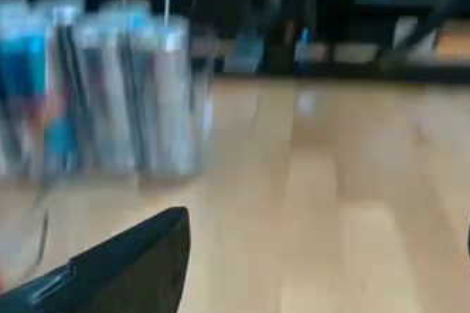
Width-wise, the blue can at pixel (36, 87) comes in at 50 mm.
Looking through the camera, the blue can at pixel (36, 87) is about 384 mm away.
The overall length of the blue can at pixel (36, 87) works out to 147 mm.
